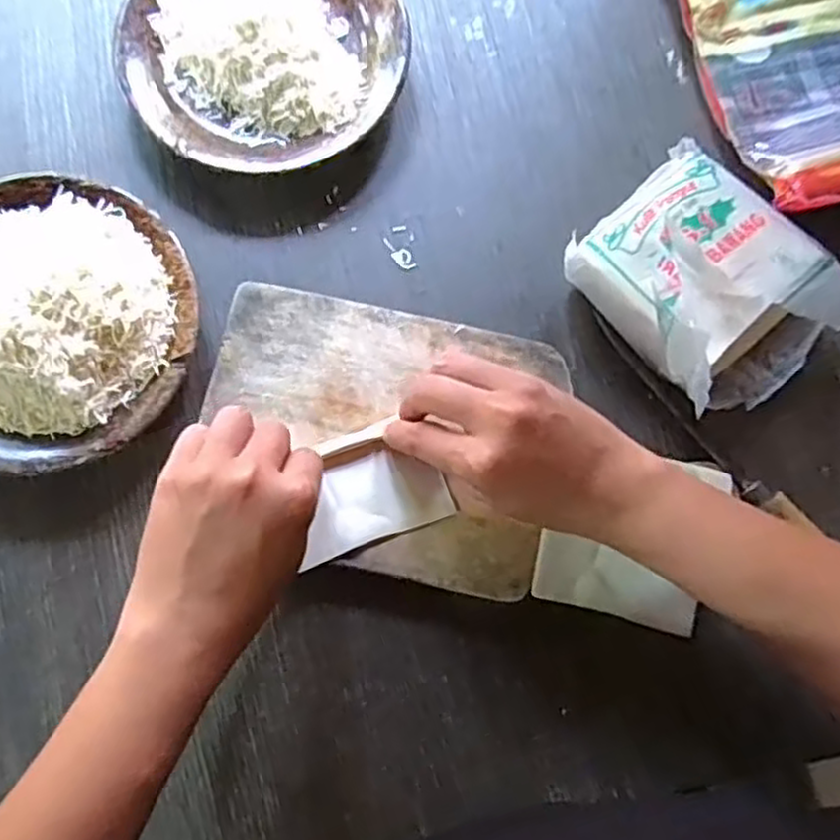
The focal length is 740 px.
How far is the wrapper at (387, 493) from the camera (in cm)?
43.0
